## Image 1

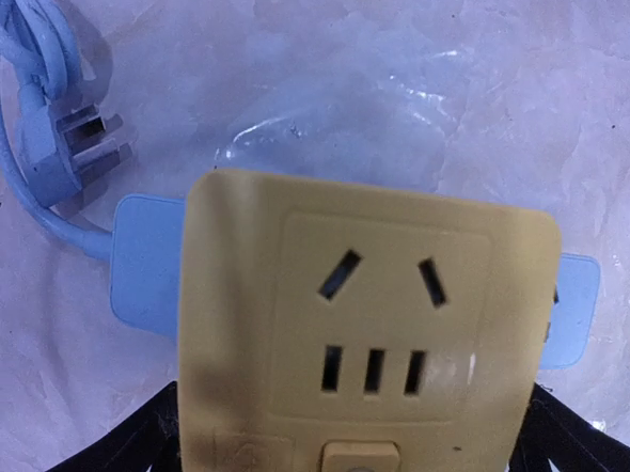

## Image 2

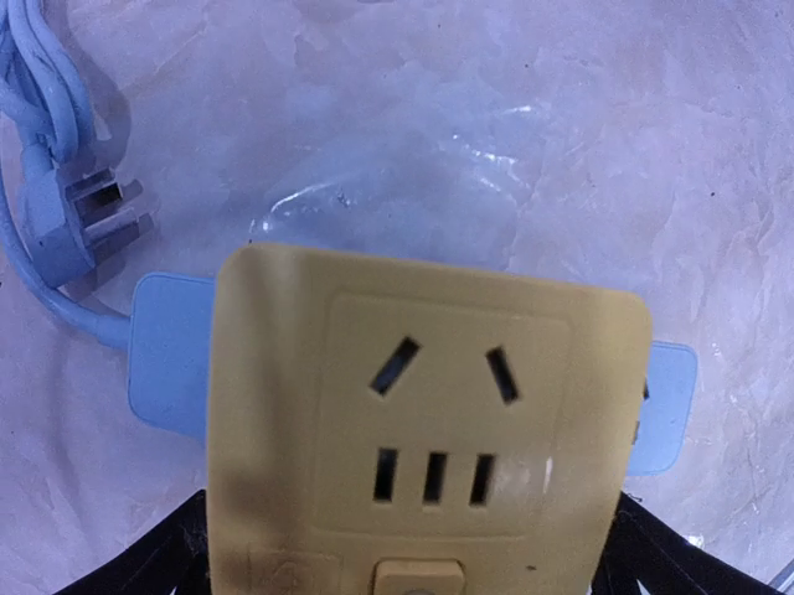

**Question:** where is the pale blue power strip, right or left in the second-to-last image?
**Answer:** Left

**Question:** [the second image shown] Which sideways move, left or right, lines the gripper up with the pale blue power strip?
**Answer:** Left

